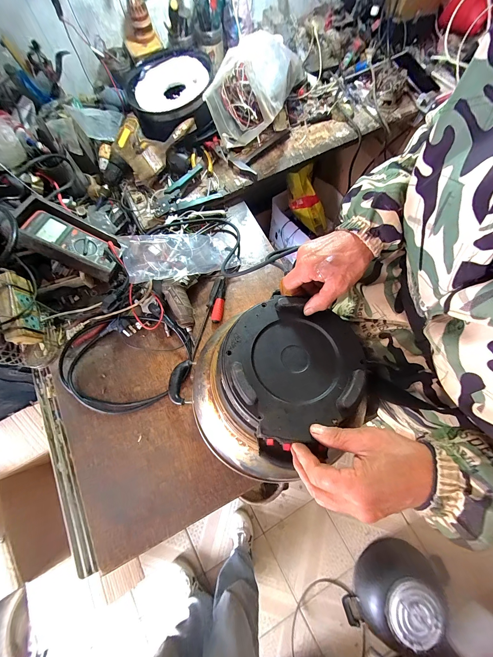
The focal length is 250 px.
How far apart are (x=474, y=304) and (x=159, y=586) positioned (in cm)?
151.8

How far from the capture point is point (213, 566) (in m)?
1.067

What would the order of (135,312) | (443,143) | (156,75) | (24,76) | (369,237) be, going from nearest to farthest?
(443,143) < (369,237) < (135,312) < (24,76) < (156,75)

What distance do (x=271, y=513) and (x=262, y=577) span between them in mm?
228

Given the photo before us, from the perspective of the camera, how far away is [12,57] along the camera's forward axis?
671mm

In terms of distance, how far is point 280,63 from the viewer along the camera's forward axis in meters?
0.658

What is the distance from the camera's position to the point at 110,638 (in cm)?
98.6

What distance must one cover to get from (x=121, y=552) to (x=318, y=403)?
45.3 centimetres

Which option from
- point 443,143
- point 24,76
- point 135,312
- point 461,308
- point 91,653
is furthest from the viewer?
point 91,653

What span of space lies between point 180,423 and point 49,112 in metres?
0.948

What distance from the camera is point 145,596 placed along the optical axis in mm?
1065

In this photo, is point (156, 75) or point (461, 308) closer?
point (461, 308)

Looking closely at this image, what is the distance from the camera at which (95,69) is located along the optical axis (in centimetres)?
84.1

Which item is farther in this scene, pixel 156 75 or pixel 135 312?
pixel 156 75

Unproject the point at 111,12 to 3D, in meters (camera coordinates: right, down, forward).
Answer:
(-0.481, -1.130, 0.883)

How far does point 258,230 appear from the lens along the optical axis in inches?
26.96

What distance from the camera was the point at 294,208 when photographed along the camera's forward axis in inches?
52.79

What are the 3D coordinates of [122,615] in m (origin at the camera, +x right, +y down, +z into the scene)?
(-0.520, 1.204, 1.035)

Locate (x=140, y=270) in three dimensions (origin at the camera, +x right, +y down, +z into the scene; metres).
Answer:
(-0.226, -0.124, 0.526)

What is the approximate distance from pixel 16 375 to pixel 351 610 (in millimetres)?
1494

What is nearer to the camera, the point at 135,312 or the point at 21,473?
the point at 135,312

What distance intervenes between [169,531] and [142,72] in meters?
1.222

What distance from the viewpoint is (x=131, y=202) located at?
0.685 meters
